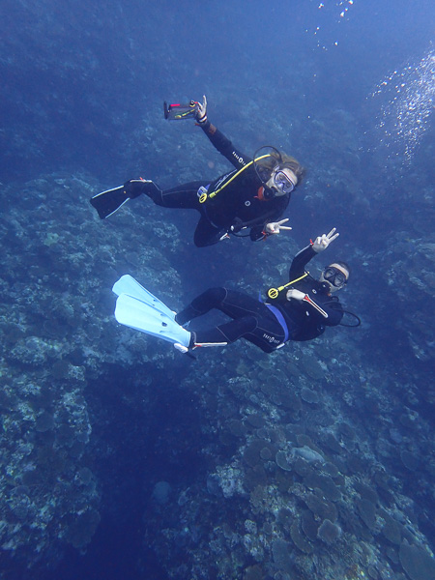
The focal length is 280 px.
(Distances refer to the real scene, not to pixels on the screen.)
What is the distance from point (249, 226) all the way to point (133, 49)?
21.2 metres

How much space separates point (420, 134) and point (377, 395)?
15.1m

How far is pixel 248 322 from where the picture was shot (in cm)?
414

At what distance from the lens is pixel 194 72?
2195 cm

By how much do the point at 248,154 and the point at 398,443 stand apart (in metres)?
15.5

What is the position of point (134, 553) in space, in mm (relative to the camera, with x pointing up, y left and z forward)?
(-6087, 1910, 6410)

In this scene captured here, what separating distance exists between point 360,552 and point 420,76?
2917 centimetres

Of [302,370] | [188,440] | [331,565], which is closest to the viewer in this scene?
[331,565]

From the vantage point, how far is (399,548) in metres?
5.94

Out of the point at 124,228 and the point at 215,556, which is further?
the point at 124,228

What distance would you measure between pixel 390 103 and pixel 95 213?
22.9 metres

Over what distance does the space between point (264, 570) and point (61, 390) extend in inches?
232

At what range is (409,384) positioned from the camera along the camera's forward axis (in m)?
9.41

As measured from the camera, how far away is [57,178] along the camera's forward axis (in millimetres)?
12281

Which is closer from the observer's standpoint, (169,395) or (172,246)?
(169,395)

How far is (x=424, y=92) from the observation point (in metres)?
18.5

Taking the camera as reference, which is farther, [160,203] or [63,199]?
[63,199]

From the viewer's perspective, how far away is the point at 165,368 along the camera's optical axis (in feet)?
29.8

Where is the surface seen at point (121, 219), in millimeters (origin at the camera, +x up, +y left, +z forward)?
(2894, 3971, 11453)

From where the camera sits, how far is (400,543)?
19.7 feet

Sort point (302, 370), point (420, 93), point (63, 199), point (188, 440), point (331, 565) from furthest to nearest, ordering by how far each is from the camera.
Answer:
point (420, 93) > point (63, 199) > point (302, 370) > point (188, 440) > point (331, 565)

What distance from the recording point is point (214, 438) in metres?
7.32

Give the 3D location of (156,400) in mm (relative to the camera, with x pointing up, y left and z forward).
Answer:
(-3395, 1883, 8508)
